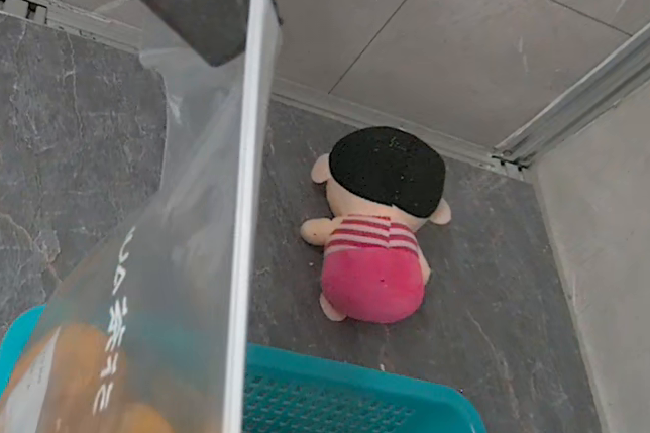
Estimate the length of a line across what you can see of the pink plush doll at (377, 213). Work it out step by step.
Actual size ≈ 17.4 cm
Edge pixels: (356, 319), (394, 128)
Size in the image = √((394 - 356)² + (319 - 128)²) = 195 px
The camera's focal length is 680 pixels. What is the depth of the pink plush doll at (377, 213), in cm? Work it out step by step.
Depth = focal length × actual size / size in the image = 680 × 17.4 / 195 = 60.7 cm
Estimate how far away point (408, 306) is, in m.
0.600
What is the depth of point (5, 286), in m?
0.507
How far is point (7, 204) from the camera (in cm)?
53.7
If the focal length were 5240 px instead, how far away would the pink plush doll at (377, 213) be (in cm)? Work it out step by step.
Depth = focal length × actual size / size in the image = 5240 × 17.4 / 195 = 467.6 cm
